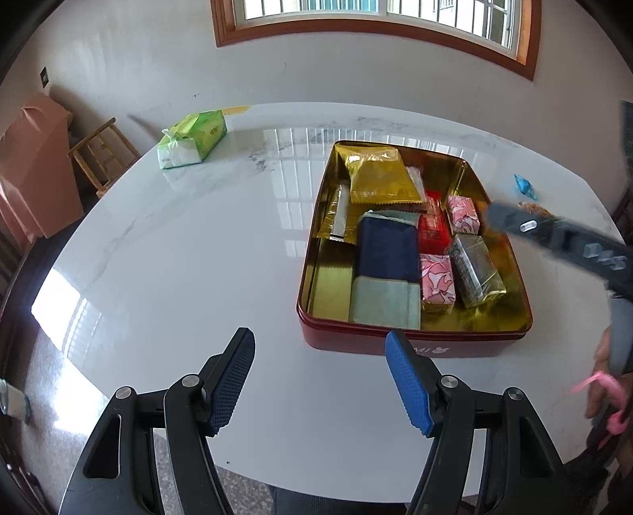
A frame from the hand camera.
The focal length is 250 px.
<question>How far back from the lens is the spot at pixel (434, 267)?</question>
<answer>7.4 in</answer>
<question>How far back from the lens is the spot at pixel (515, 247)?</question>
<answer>9.1 in</answer>
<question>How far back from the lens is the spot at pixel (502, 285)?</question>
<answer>6.6 in</answer>
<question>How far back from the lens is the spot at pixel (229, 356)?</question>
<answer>3.5 in</answer>
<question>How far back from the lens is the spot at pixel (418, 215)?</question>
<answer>8.5 in</answer>
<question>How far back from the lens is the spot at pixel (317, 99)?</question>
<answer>39.2 in</answer>
